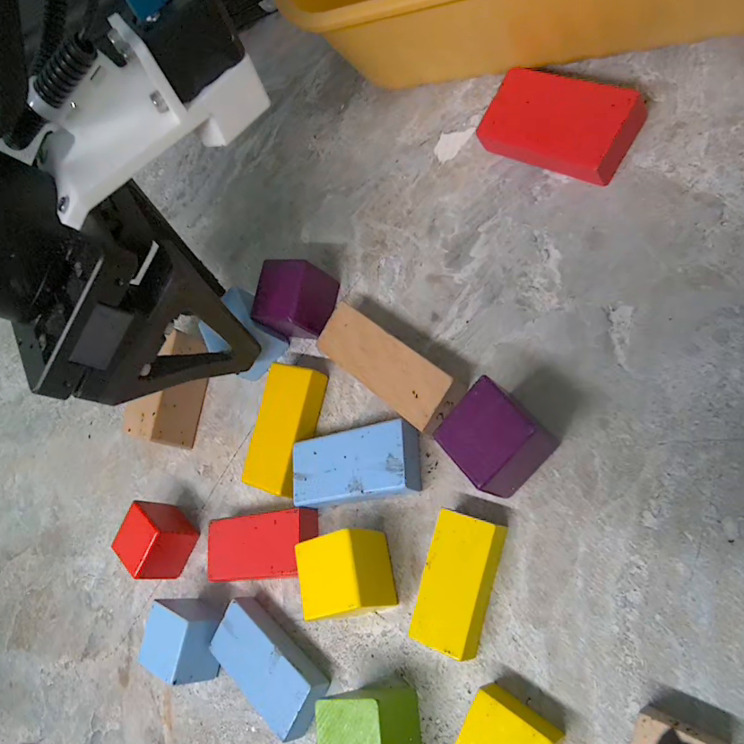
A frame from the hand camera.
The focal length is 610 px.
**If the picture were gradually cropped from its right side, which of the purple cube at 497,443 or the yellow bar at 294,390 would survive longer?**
The yellow bar.

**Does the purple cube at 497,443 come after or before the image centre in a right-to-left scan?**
Before.

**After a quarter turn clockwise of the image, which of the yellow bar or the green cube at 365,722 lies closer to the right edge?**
The yellow bar.

